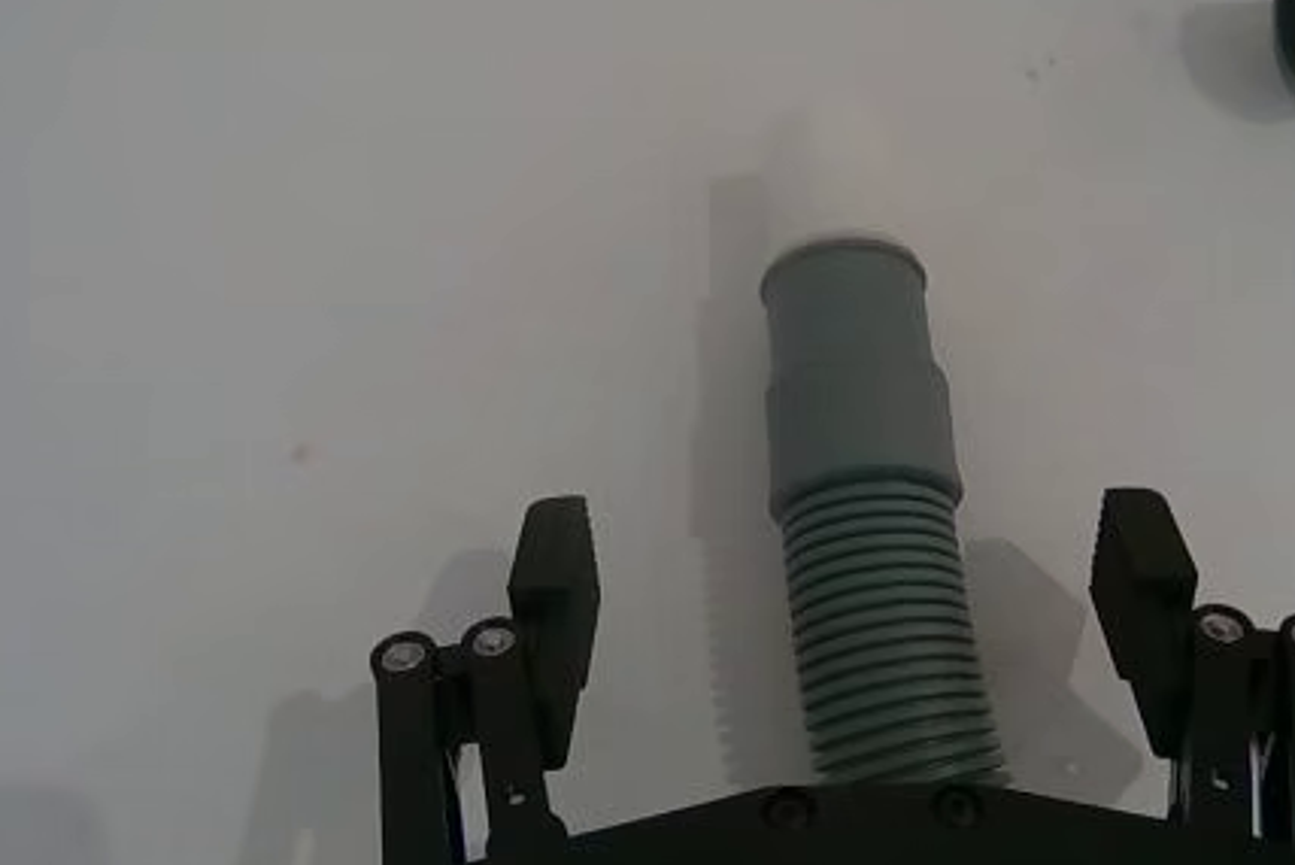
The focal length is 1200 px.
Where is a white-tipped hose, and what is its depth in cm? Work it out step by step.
Position in the image: (856, 396)
Endpoints: (771, 464), (951, 437)
Span in pixels = sqrt((951 - 771)**2 + (464 - 437)**2) = 182 px
Real span ~ 2.1 cm
Distance = focal length * real span / span in pixels = 1200 * 2.1 / 182 = 13.8 cm
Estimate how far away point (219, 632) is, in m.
0.134
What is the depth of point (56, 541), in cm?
13.5
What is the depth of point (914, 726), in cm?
13.8
